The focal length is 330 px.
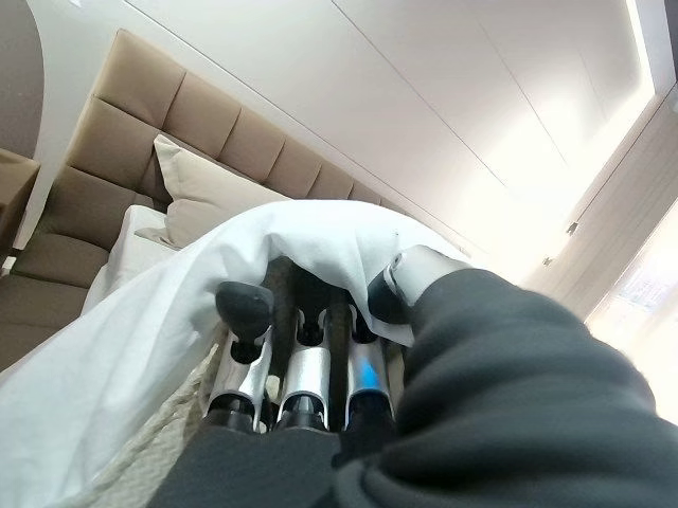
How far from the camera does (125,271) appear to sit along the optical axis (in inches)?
27.36

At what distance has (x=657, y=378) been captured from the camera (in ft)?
7.620

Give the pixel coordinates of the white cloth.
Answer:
(160, 307)
